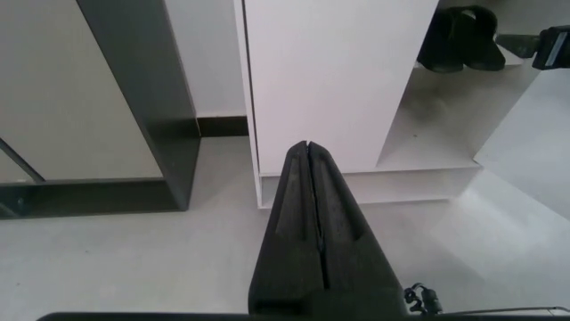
The floor @ [133, 259] lies at roughly 50 cm from the camera.
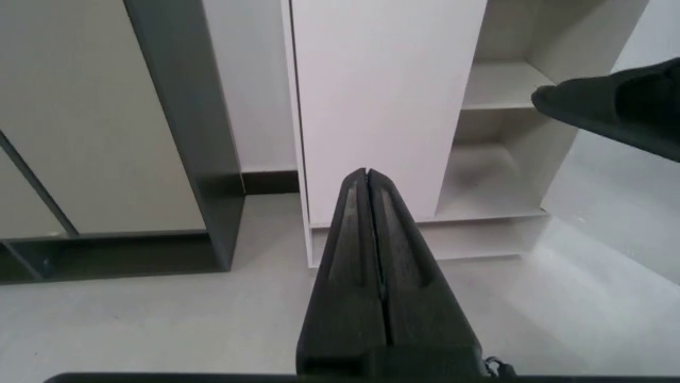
The floor @ [213, 319] lies at roughly 53 cm from the camera.
